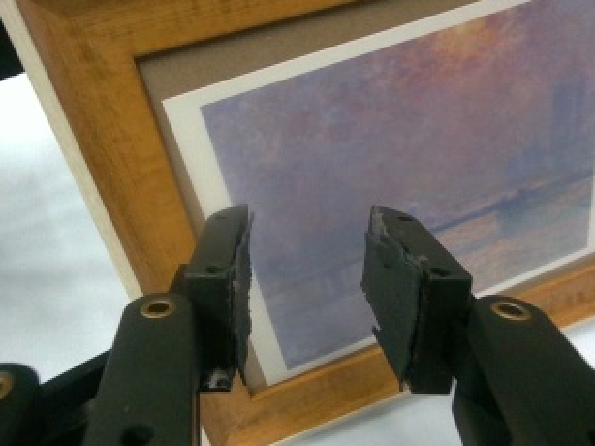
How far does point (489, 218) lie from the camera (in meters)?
0.177

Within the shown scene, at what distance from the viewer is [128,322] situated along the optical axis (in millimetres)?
67

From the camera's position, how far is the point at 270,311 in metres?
0.164

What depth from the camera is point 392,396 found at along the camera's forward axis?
0.643ft

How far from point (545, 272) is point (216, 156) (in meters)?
0.160

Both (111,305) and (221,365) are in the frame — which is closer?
(221,365)

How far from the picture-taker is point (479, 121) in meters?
0.158

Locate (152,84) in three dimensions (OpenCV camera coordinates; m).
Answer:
(-0.042, -0.040, 0.117)

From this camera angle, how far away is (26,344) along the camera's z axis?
0.236 metres

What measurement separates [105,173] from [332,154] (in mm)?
73

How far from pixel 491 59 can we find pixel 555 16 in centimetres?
2.6

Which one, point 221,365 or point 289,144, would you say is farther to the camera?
point 289,144

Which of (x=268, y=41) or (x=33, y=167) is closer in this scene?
(x=268, y=41)

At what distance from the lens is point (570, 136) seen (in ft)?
0.566

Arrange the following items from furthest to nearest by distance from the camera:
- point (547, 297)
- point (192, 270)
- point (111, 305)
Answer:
point (111, 305) > point (547, 297) > point (192, 270)

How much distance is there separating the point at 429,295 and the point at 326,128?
80 millimetres

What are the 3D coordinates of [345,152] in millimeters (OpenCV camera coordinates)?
(16, -24, 146)

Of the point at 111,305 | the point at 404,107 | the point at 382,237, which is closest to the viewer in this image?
the point at 382,237

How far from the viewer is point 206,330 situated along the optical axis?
0.255ft

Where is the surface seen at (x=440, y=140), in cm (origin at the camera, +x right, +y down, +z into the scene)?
(5.1, -3.0, 15.6)

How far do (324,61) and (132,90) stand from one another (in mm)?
58

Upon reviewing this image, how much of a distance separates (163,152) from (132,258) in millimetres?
34

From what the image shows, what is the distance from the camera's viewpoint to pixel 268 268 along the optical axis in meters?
0.155
